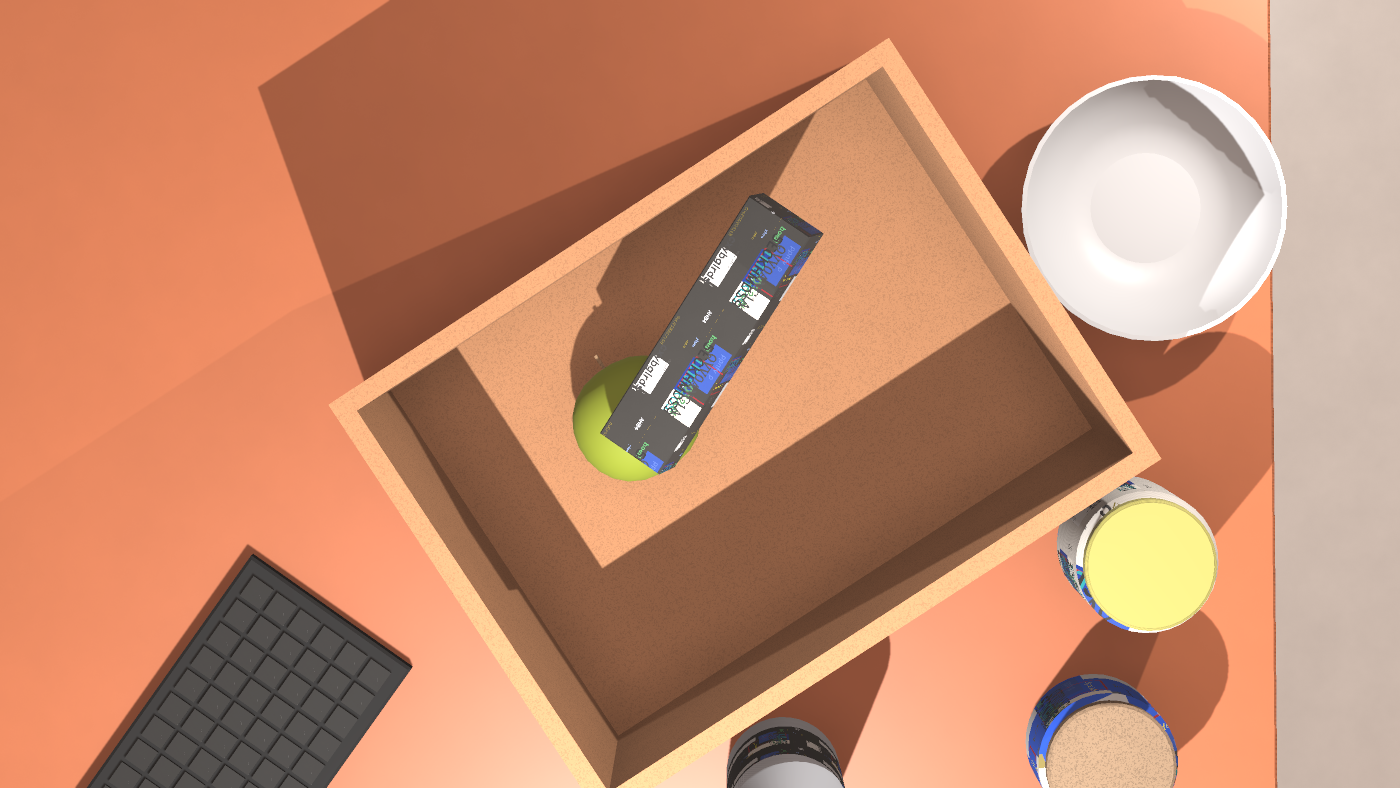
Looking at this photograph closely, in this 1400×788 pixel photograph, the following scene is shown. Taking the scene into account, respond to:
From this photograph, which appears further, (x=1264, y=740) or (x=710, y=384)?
(x=1264, y=740)

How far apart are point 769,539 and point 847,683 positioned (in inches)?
4.33

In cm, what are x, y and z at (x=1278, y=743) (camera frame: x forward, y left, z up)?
(319.3, -54.5, -32.9)

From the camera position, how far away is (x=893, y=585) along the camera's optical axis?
6.979ft

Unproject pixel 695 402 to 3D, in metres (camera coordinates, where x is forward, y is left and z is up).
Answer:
(2.111, 0.003, -0.005)

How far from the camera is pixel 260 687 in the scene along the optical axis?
224.4 centimetres

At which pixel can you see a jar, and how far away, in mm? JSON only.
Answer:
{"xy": [1140, 557], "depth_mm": 2112}

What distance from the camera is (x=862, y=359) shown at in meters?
2.245

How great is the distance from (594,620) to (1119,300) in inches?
16.00

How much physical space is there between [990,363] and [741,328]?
0.223 m

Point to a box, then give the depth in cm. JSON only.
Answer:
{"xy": [711, 332], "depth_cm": 210.4}

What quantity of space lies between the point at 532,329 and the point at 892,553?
28.1 cm

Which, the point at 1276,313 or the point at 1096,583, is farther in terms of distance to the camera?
the point at 1276,313

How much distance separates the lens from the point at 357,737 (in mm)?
2249

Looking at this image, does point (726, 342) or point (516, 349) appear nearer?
point (726, 342)

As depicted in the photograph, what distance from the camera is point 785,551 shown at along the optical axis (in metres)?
2.253

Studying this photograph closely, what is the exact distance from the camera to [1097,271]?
87.99 inches

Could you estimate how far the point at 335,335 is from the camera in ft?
7.375

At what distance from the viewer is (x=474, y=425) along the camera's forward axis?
2.248 metres
